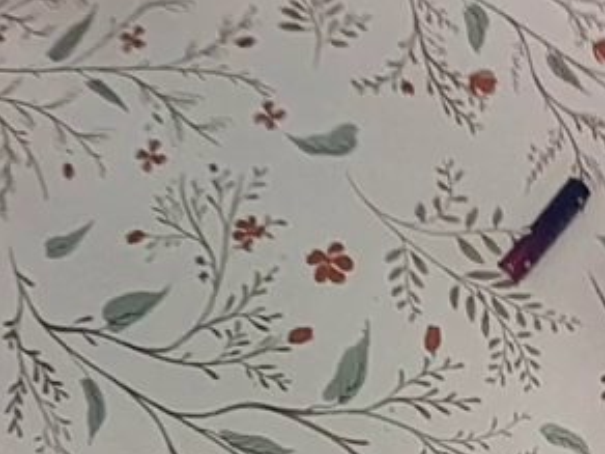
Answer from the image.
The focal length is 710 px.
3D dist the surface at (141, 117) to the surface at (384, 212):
12 cm
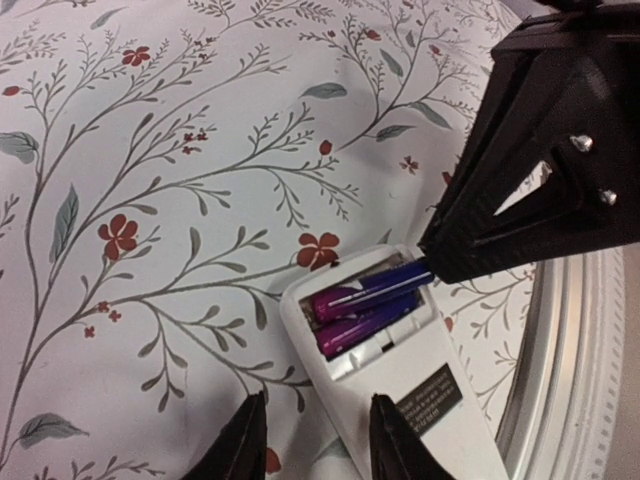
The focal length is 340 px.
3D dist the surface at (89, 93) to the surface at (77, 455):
14 cm
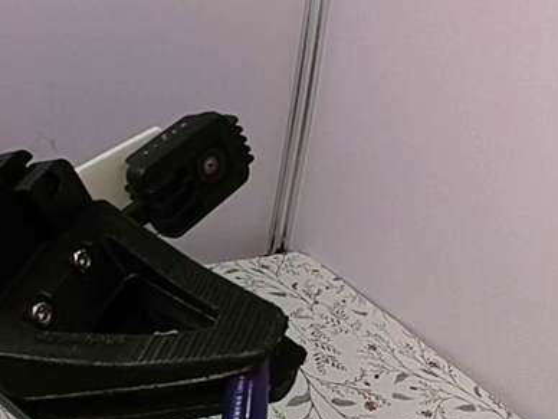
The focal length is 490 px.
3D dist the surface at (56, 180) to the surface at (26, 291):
4 cm
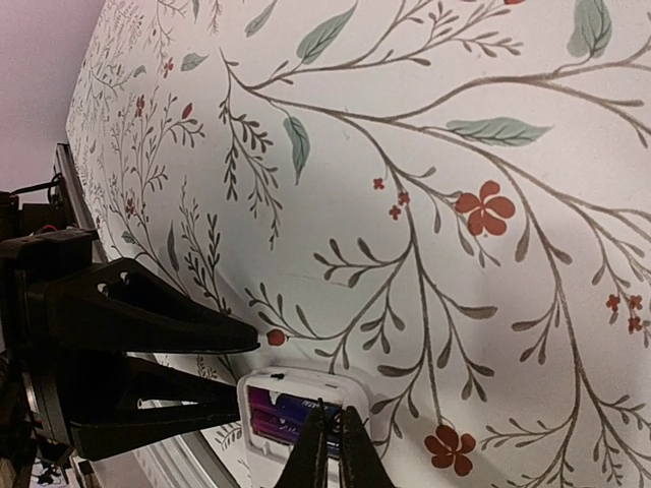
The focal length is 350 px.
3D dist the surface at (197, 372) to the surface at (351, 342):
11 cm
